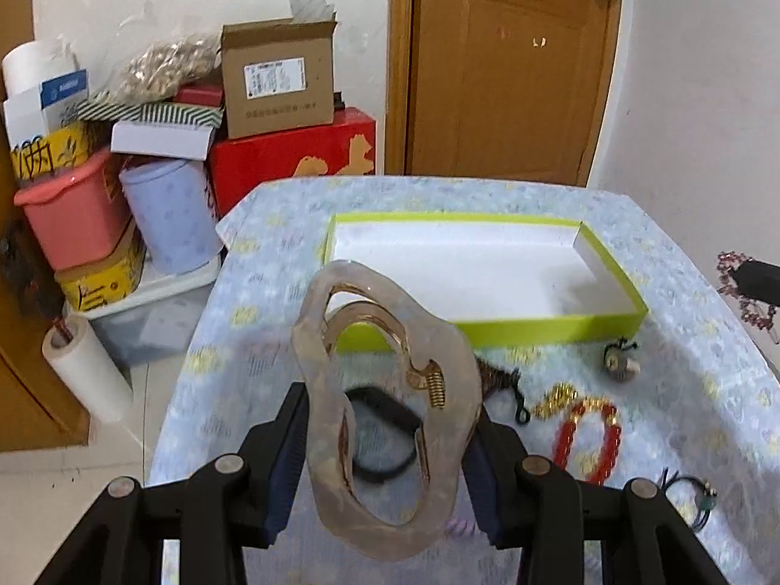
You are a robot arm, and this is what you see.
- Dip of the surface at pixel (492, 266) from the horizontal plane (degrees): 2
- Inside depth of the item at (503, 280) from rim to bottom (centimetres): 3.0
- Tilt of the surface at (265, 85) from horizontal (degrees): 90
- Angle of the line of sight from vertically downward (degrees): 49
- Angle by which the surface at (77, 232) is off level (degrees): 85
